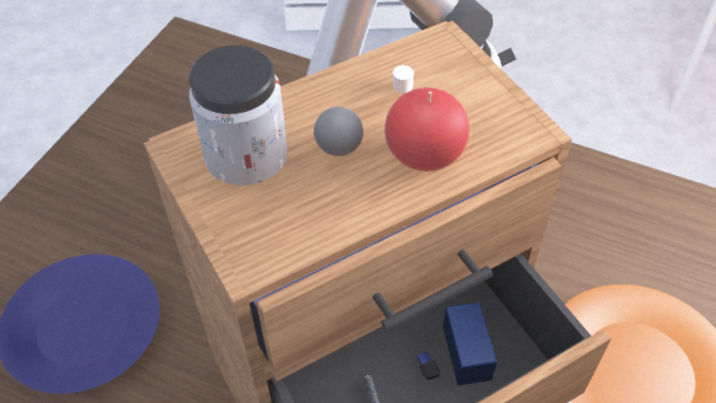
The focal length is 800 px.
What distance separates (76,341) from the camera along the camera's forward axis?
1.059 metres

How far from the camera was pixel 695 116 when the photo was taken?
2442mm

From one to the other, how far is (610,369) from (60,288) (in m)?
0.748

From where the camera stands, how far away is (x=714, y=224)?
1172 mm

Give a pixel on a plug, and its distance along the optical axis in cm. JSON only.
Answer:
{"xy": [428, 366], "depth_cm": 86.1}

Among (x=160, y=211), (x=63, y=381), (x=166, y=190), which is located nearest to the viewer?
(x=166, y=190)

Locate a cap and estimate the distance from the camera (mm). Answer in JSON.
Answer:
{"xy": [402, 79], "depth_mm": 733}

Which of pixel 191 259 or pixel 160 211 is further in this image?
pixel 160 211

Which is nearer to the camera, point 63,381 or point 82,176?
point 63,381

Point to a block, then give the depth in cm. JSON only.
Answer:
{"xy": [468, 343], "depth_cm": 83.6}

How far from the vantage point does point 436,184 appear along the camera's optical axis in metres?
0.678

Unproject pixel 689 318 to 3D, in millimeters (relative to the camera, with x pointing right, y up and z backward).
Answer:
(445, -156, -1060)

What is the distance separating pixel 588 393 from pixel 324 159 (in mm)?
525

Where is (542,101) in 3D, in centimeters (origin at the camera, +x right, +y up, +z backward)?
(57.8, 31.3, -248.7)

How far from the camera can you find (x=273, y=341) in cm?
66.0

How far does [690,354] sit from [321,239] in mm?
631

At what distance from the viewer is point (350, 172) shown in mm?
688

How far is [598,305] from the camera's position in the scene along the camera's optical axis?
1.076m

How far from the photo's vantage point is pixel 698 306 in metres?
1.086

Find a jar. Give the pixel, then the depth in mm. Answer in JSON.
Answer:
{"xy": [238, 114], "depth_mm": 612}

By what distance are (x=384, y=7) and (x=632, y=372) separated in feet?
5.581
